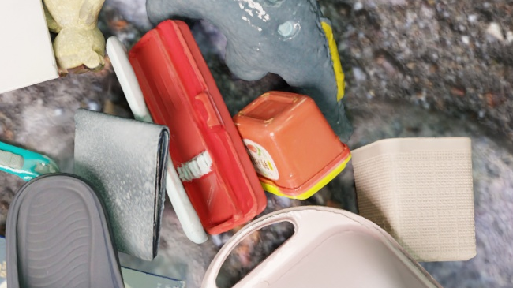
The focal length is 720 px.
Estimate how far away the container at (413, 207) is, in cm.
68.5
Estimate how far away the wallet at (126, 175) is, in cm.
63.3
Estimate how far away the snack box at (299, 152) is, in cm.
66.6
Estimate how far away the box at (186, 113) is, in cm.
65.8
